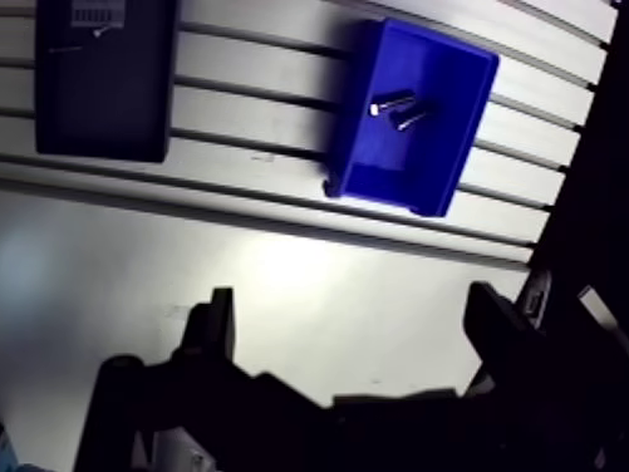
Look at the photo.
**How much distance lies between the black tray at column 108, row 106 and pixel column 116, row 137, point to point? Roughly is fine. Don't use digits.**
Three centimetres.

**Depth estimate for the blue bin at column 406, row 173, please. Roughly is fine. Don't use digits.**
Forty-seven centimetres.

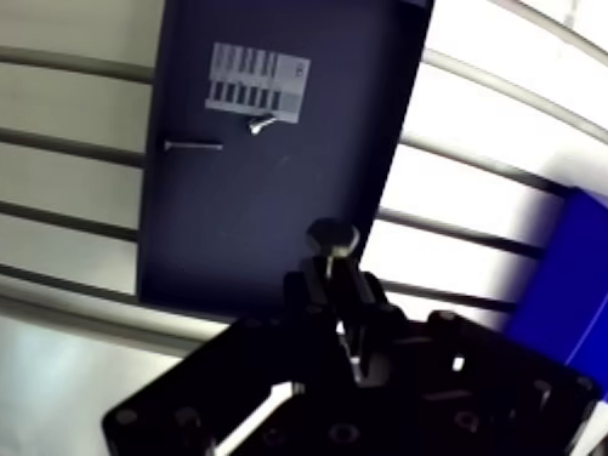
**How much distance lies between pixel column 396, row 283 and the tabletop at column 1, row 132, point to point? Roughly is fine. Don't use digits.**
Twenty-eight centimetres.

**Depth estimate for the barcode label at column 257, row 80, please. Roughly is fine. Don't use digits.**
Twenty-three centimetres.

